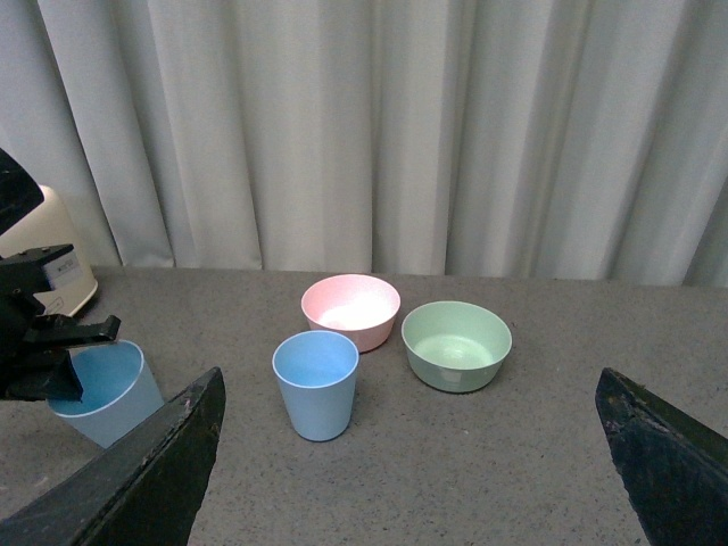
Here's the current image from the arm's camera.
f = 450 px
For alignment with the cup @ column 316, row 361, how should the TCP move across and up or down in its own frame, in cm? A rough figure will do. 6 to the left; 23 down
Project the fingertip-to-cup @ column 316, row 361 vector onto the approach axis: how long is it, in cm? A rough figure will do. 27
